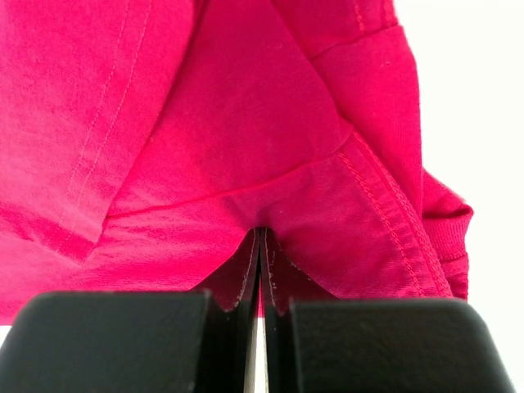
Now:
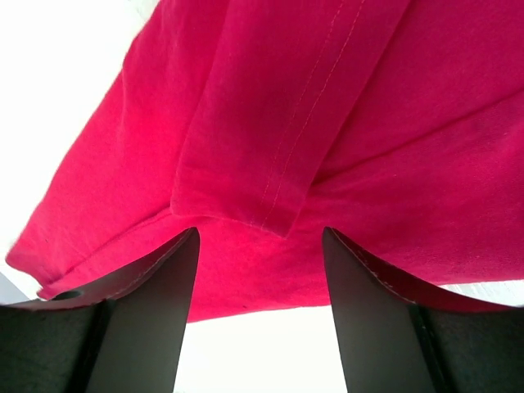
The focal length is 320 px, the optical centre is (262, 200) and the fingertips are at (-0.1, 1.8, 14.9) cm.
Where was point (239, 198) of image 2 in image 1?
[34, 220]
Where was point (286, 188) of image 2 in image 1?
[81, 219]
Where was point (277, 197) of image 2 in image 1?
[74, 225]
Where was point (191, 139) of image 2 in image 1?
out of view
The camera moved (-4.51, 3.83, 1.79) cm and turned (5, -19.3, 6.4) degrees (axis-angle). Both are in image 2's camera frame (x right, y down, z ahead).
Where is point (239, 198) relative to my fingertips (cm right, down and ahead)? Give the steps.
Match in image 1: (34, 220)
Lens distortion: small
With the camera's turn undone = (34, 220) rotated by (-5, 19.3, -6.4) degrees = (172, 260)
Shift in x = 172 - 239 = -67 px
Pixels from centre = 172 - 262 = -90 px
Depth = (focal length * move right - pixels from centre * move ahead) / shift = (320 * (-4.51) - (-90) * 1.79) / (-67) = (-1443.2 - (-161.1)) / (-67) = -1282.1 / (-67) = 19.1 cm
Right of the camera = (x - centre x) * depth / focal length = (239 - 262) * 19.1 / 320 = -1.4 cm
Down from the camera = (y - centre y) * depth / focal length = (198 - 200) * 19.1 / 320 = -0.1 cm
Offset = (right, down, depth) - fingertips = (-1.4, -0.1, 19.1) - (-0.1, 1.8, 14.9) = (-1.3, -1.9, 4.2) cm
Between the fingers? no
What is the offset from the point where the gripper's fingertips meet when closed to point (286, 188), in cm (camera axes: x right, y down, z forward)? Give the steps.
Match in image 1: (81, 219)
Lens distortion: small
With the camera's turn undone = (81, 219) rotated by (-5, 19.3, -6.4) degrees = (207, 256)
Shift in x = 207 - 286 = -79 px
Pixels from centre = 207 - 262 = -55 px
Depth = (focal length * move right - pixels from centre * move ahead) / shift = (320 * (-4.51) - (-55) * 1.79) / (-79) = (-1443.2 - (-98.45)) / (-79) = -1344.75 / (-79) = 17.0 cm
Right of the camera = (x - centre x) * depth / focal length = (286 - 262) * 17.0 / 320 = 1.3 cm
Down from the camera = (y - centre y) * depth / focal length = (188 - 200) * 17.0 / 320 = -0.6 cm
Offset = (right, down, depth) - fingertips = (1.3, -0.6, 17.0) - (-0.1, 1.8, 14.9) = (1.4, -2.4, 2.1) cm
Between the fingers? no
